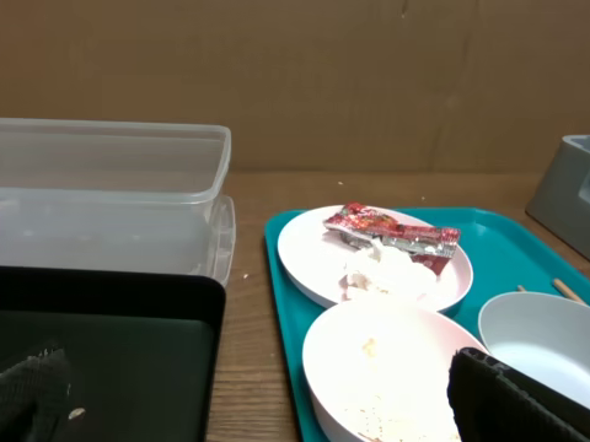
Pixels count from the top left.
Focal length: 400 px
The arm's lateral step to align the jaws with the plate at pixel [315, 252] is 58 millimeters right.
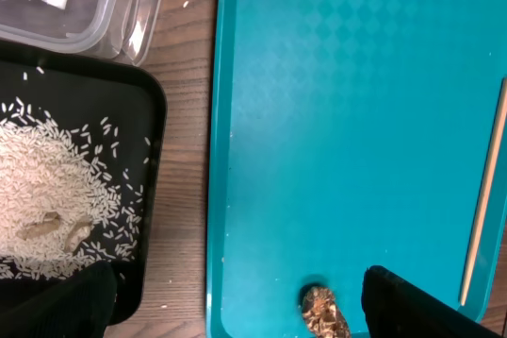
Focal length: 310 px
The arm's lateral step to align the jaws with the black tray at pixel [89, 89] is 111 millimeters left.
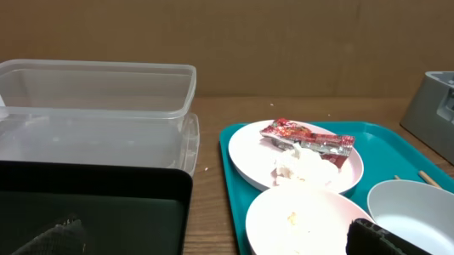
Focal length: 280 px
The arm's lateral step to align the jaws with the red-and-white wrapper at pixel [333, 146] is 160 millimeters right.
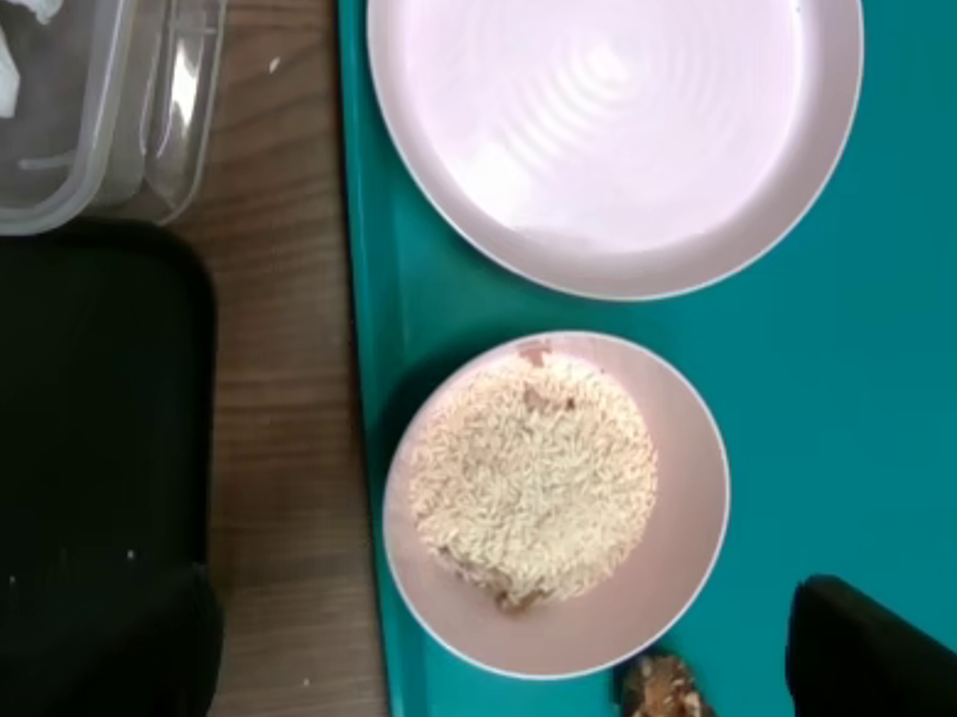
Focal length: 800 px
The arm's lateral step to align the jaws with the white bowl at pixel [563, 639] is 21 millimeters right.
